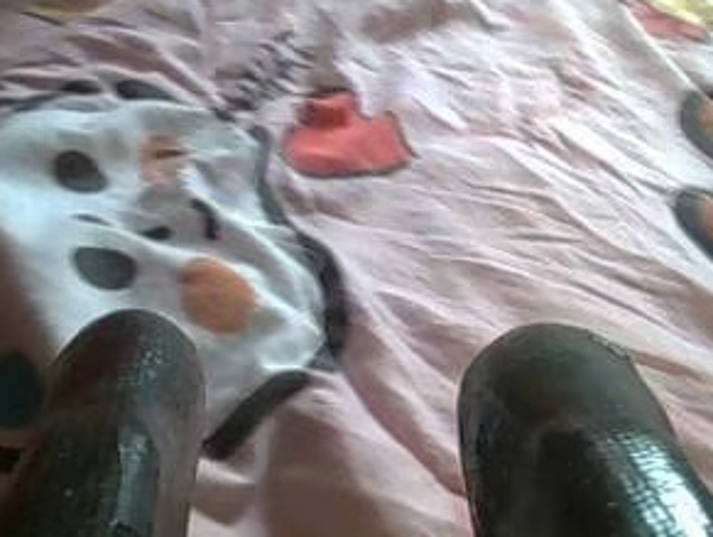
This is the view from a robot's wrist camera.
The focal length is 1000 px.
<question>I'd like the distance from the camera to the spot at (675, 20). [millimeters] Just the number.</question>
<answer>519</answer>
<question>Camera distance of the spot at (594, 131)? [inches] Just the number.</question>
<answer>16.6</answer>
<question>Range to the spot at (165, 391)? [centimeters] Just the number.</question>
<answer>8.9</answer>
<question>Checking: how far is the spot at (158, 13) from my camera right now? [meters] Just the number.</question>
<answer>0.404</answer>
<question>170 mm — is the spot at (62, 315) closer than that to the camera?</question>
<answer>nope</answer>
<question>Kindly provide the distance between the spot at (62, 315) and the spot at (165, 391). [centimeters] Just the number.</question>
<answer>18.9</answer>
